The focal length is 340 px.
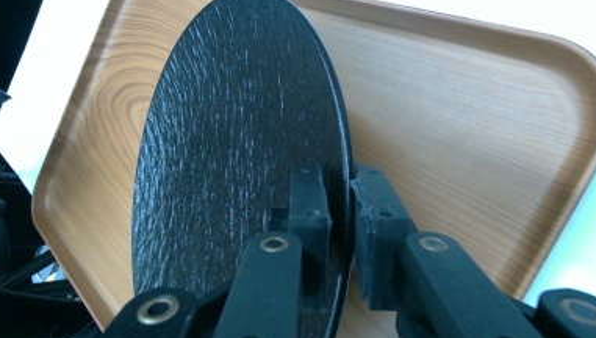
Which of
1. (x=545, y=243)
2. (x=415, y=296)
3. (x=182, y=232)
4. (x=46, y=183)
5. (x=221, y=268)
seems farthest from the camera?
(x=46, y=183)

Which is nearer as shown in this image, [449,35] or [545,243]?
[545,243]

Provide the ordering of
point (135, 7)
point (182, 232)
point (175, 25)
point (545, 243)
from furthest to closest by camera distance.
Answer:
1. point (135, 7)
2. point (175, 25)
3. point (182, 232)
4. point (545, 243)

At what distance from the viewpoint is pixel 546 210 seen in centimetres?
12.8

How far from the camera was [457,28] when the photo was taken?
151 mm

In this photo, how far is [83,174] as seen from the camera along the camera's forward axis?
0.32 metres

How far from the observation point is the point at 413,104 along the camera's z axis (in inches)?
6.43

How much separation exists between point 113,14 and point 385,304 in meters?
0.36

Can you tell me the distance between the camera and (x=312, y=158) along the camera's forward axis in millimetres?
111

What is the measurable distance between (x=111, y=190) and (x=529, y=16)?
1.006ft

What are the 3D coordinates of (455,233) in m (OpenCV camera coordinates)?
(0.068, 0.028, 0.144)

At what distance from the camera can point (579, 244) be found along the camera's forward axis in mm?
124

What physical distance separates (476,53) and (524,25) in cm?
2.3

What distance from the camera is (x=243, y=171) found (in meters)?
0.15

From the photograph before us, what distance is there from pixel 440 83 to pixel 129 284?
0.25 m

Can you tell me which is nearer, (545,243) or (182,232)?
(545,243)

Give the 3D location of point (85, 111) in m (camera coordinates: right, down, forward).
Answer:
(-0.208, -0.056, 0.335)

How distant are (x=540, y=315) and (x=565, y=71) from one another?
0.384ft

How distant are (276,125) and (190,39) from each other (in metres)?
0.10

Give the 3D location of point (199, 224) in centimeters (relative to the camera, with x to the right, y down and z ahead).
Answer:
(-4.9, 2.8, 17.1)

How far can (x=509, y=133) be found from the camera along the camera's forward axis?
140 mm

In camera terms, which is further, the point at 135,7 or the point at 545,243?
the point at 135,7

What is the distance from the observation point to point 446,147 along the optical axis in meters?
0.15
